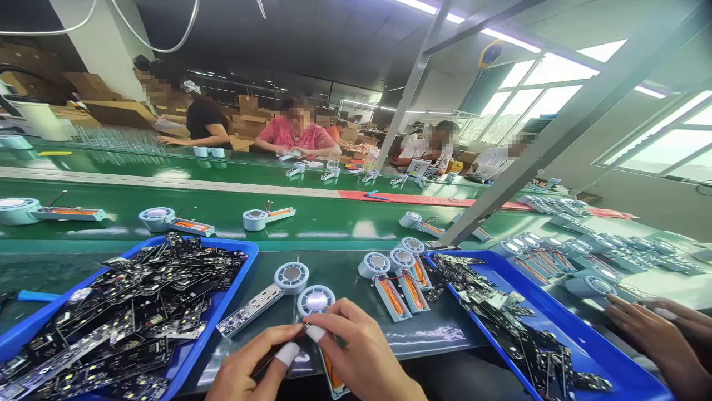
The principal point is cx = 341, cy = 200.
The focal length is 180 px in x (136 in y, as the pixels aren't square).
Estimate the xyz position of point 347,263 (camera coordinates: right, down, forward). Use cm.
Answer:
(1.5, 19.6, 41.2)

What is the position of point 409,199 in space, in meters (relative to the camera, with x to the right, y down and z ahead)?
(0.328, -0.012, 0.845)

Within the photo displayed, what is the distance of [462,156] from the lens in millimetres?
3302

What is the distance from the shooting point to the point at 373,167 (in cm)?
109.2

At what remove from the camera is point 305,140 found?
1.137 meters

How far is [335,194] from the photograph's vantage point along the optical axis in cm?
77.5

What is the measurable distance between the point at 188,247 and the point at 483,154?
2.499 m

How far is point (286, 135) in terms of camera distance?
1.094 meters

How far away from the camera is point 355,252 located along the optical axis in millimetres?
440

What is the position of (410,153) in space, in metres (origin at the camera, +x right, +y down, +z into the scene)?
(0.607, -0.559, 1.533)

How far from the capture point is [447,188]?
4305 millimetres

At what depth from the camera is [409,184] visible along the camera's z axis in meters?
1.241

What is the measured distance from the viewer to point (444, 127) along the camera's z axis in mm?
1436
